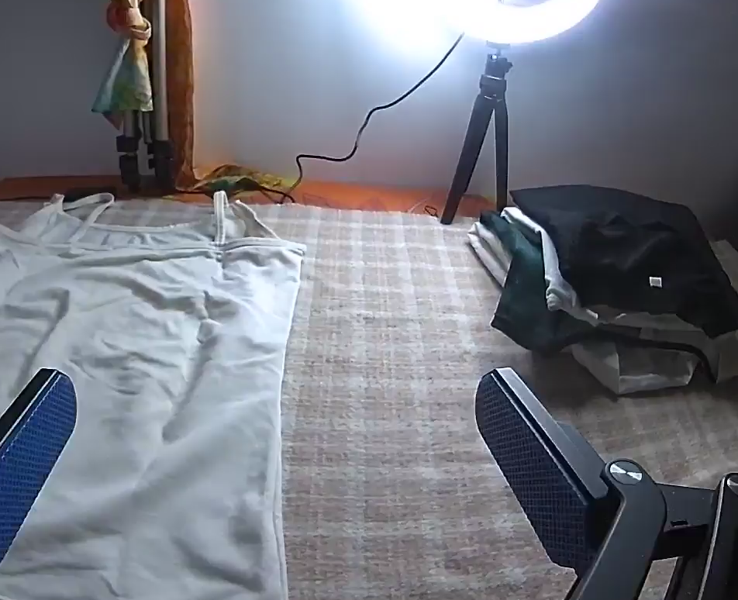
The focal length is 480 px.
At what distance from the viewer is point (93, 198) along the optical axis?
50.6cm

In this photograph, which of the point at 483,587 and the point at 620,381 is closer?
the point at 483,587

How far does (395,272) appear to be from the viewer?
47.3 cm

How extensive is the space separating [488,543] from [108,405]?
0.858 ft

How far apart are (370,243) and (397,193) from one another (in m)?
0.130

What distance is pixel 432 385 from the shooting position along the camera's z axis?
36.2cm

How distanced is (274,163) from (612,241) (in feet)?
1.355

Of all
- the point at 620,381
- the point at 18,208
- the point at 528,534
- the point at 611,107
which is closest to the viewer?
the point at 528,534

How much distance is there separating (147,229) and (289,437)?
297 millimetres

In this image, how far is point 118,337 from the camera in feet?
1.110

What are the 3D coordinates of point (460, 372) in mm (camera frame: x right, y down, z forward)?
(74, 58, 375)

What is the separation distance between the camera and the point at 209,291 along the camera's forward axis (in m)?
0.399

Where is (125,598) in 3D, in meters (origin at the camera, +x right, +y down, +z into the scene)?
(-0.114, 0.161, 0.191)

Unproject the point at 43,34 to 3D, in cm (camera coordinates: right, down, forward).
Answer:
(-40.5, -33.3, 43.8)

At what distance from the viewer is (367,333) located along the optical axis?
1.316ft

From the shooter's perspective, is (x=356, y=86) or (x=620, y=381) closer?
(x=620, y=381)

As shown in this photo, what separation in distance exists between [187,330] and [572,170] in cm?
55.9

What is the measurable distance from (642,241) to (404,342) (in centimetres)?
24.3

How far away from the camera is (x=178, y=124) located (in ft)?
1.645

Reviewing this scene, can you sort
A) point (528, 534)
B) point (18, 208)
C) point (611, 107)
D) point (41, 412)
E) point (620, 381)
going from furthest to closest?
1. point (611, 107)
2. point (18, 208)
3. point (620, 381)
4. point (528, 534)
5. point (41, 412)

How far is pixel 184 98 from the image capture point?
0.484 m

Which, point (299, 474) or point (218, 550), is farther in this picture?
point (299, 474)

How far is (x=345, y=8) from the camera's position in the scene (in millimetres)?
474
